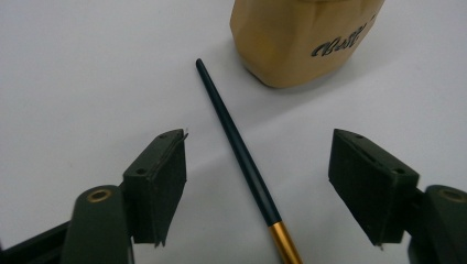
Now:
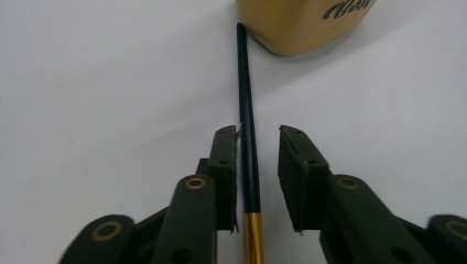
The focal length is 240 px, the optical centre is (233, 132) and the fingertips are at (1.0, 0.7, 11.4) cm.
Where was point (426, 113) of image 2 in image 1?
[414, 144]
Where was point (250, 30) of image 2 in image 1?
[246, 63]
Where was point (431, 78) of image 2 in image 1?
[416, 111]
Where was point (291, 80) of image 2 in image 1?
[283, 111]
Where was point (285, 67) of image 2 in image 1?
[278, 99]
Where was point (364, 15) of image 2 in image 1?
[351, 53]
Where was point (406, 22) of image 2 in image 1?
[391, 60]
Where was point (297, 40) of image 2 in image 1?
[289, 74]
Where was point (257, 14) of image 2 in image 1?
[251, 50]
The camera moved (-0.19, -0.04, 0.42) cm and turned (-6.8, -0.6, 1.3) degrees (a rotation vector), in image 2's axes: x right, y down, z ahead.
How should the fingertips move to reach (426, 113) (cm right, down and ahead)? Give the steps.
In image 1: (414, 144)
Lens distortion: small
Without the rotation = (414, 144) rotated by (6.8, 0.6, -1.3) degrees = (418, 111)
Shift in x = 418 − 426 = -8 px, too small to triangulate
Estimated depth ≈ 12.8 cm
Right of the camera = (x − centre x) × depth / focal length = (426 − 233) × 12.8 / 240 = 10.3 cm
Down from the camera = (y − centre y) × depth / focal length = (113 − 132) × 12.8 / 240 = -1.0 cm
From the fingertips = (right, down, depth) − fingertips = (10.3, -1.0, 12.8) − (1.0, 0.7, 11.4) = (9.3, -1.7, 1.4) cm
Between the fingers? no
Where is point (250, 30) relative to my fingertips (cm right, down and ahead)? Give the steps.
In image 1: (246, 63)
Lens distortion: small
Without the rotation = (246, 63) rotated by (6.8, 0.6, -1.3) degrees = (247, 31)
Shift in x = 247 − 250 = -3 px, too small to triangulate
Estimated depth ≈ 13.5 cm
Right of the camera = (x − centre x) × depth / focal length = (250 − 233) × 13.5 / 240 = 1.0 cm
Down from the camera = (y − centre y) × depth / focal length = (30 − 132) × 13.5 / 240 = -5.7 cm
From the fingertips = (right, down, depth) − fingertips = (1.0, -5.7, 13.5) − (1.0, 0.7, 11.4) = (0.0, -6.4, 2.1) cm
Between the fingers? no
